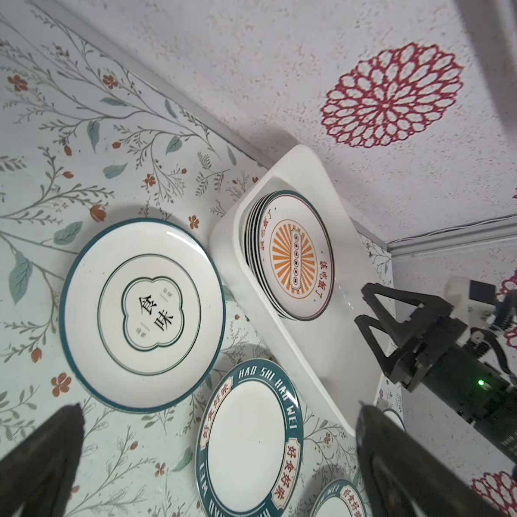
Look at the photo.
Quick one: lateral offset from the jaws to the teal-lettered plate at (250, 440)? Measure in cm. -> 3.3 to the right
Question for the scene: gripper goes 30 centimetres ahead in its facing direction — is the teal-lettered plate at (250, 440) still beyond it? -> No
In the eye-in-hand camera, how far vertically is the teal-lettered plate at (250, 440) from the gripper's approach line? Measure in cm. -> 26.4 down
